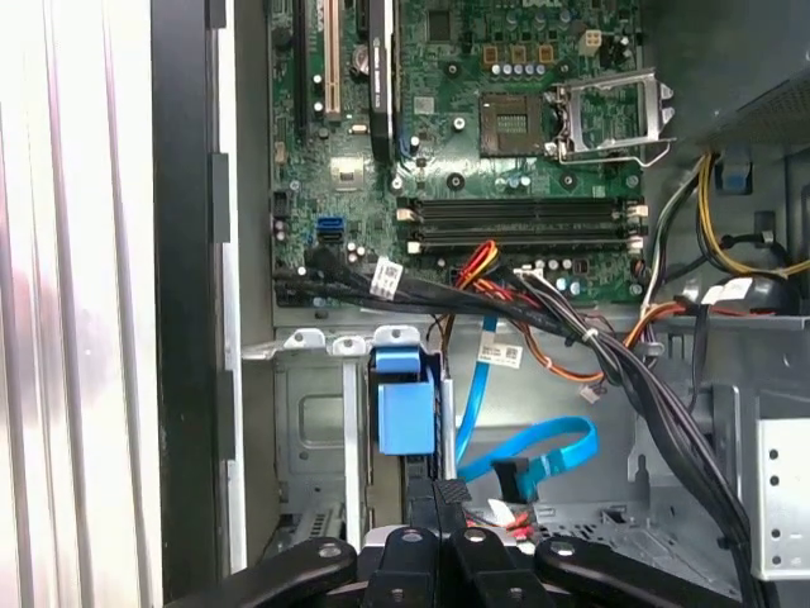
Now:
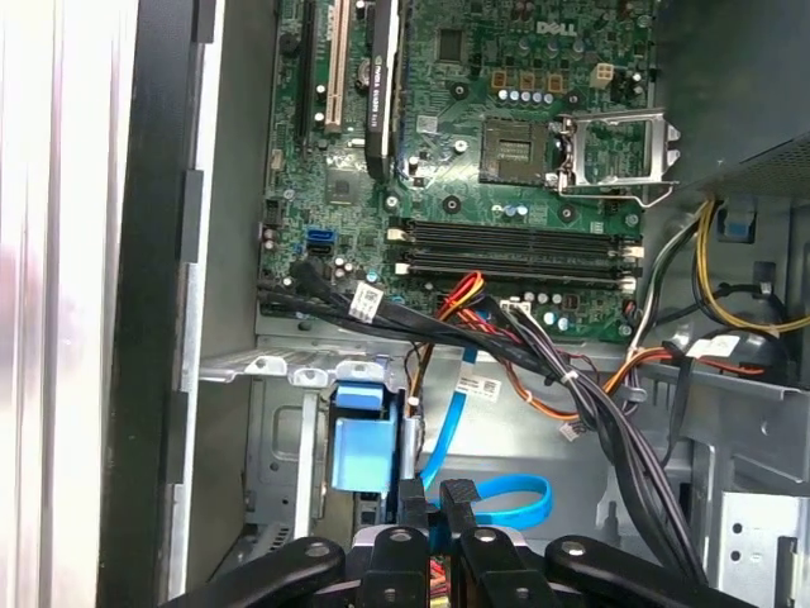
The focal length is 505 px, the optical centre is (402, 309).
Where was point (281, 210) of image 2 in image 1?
[289, 202]
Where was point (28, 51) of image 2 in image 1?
[22, 68]
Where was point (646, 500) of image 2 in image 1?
[680, 445]
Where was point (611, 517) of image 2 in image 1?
[642, 470]
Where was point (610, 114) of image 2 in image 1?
[602, 79]
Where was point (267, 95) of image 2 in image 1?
[264, 90]
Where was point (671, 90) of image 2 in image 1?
[658, 52]
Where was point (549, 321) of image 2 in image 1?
[562, 286]
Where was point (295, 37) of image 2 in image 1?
[287, 30]
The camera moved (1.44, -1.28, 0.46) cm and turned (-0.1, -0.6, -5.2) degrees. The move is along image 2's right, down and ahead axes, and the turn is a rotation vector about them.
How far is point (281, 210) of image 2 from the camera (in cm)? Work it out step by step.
Same point in image 1: (289, 202)
Lens distortion: small
Corrected for the turn = (289, 202) rotated by (0.1, 0.6, 5.2) degrees = (305, 192)
Shift in x = 305 - 281 = 24 px
Pixels from centre = 305 - 402 = -97 px
Depth = (focal length * move right - pixels from centre * move ahead) / shift = (505 * 1.44 - (-97) * 0.46) / 24 = (727.2 - (-44.62)) / 24 = 771.82 / 24 = 32.2 cm
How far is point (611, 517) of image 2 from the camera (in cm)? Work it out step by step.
Same point in image 1: (642, 470)
Lens distortion: small
Corrected for the turn = (642, 470) rotated by (0.1, 0.6, 5.2) degrees = (633, 491)
Shift in y = 491 - 517 = -26 px
Pixels from centre = 491 - 309 = 182 px
Depth = (focal length * move down - pixels from centre * move ahead) / shift = (505 * (-1.28) - 182 * 0.46) / (-26) = (-646.4 - 83.72) / (-26) = -730.12 / (-26) = 28.1 cm
